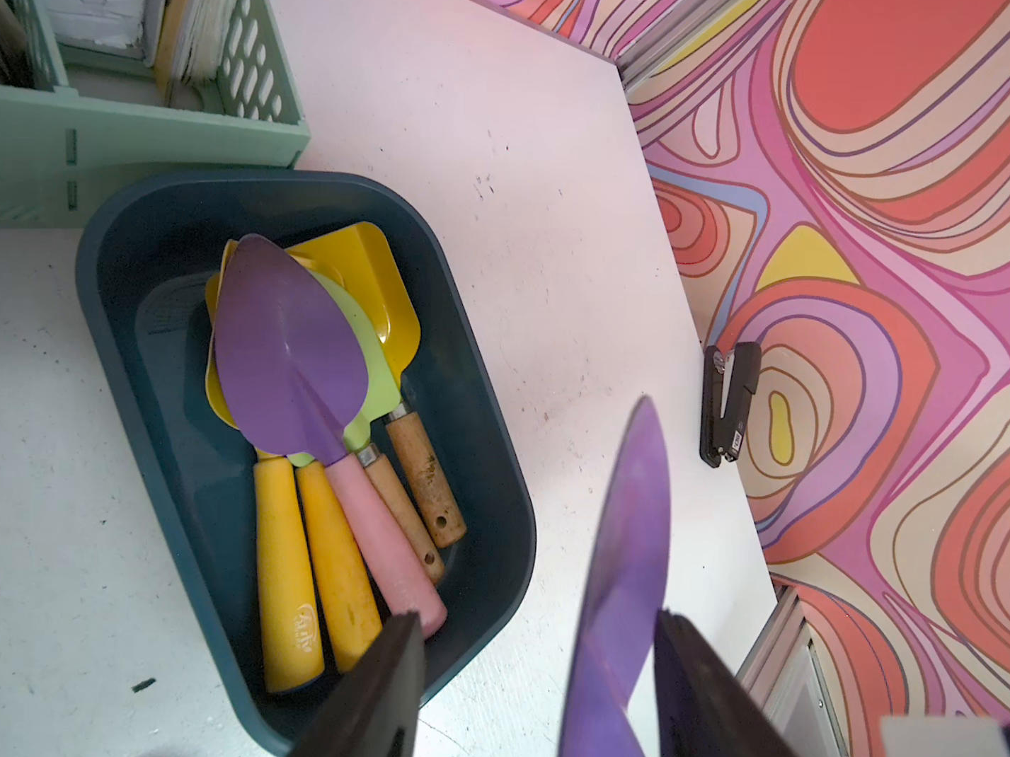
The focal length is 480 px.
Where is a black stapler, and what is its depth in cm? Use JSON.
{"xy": [729, 404], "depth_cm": 57.7}
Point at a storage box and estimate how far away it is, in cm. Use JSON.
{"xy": [97, 264], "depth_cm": 17.4}
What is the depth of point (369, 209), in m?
0.272
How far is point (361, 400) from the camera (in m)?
0.272
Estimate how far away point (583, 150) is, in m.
0.540
